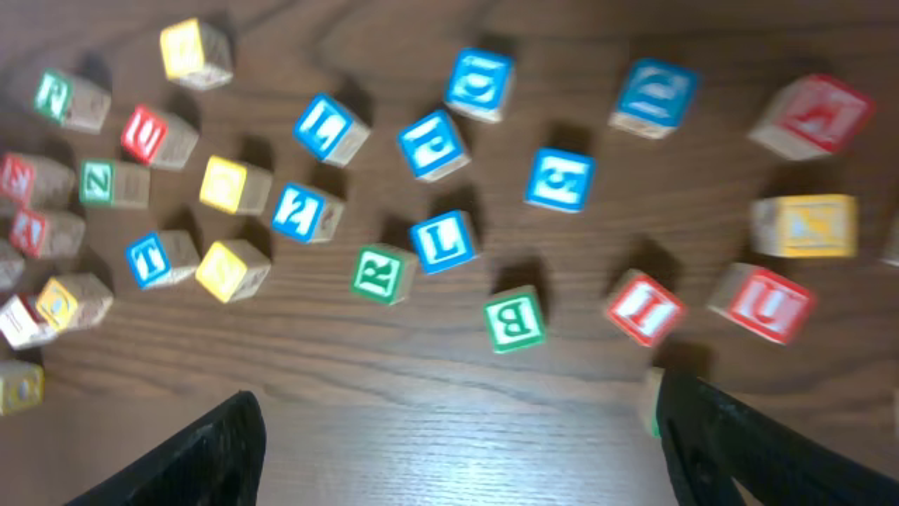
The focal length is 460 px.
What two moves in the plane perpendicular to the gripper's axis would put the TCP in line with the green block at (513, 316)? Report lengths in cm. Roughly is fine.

Go 4 cm to the right and 7 cm down.

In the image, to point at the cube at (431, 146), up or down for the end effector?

Go up.

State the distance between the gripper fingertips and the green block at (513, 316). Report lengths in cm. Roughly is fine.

17 cm in a straight line.

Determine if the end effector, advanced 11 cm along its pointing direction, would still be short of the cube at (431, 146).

Yep

